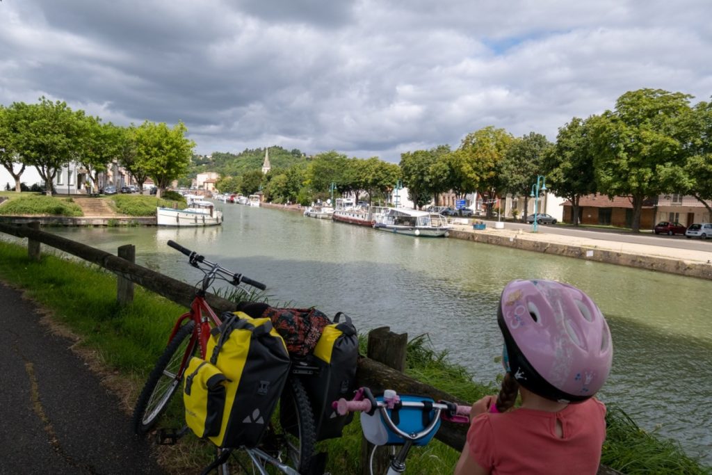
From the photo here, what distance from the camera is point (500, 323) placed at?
4.62 feet

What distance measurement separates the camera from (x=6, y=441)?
122 inches

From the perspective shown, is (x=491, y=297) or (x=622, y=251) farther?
(x=622, y=251)

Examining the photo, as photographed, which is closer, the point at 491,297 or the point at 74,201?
the point at 491,297

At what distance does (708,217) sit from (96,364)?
52073 mm

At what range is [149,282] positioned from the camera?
4.83m

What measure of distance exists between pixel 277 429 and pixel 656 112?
41.6 metres

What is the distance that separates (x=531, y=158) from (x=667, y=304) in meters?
35.2

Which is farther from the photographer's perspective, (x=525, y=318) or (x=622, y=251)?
(x=622, y=251)

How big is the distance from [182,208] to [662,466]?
158 ft

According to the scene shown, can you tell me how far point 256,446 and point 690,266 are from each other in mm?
24966

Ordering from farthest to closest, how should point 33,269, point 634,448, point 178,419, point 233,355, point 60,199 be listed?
point 60,199, point 33,269, point 634,448, point 178,419, point 233,355

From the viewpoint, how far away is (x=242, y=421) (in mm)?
2062

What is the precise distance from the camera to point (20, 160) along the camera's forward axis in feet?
138

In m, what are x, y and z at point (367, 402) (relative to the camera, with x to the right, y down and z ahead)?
(0.04, 0.50, 1.58)

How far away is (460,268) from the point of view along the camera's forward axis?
23609mm

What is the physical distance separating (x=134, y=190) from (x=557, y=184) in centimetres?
5691

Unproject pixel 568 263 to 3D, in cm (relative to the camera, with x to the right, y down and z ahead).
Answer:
(1074, 130, 2608)

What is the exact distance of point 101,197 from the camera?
4828 cm

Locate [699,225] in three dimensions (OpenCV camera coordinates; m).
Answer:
(24.48, -0.84, 36.78)

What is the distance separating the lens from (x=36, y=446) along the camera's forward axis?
3.05 meters

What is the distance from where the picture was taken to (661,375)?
962 centimetres

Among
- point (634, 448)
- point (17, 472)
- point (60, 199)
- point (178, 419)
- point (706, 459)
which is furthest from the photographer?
point (60, 199)
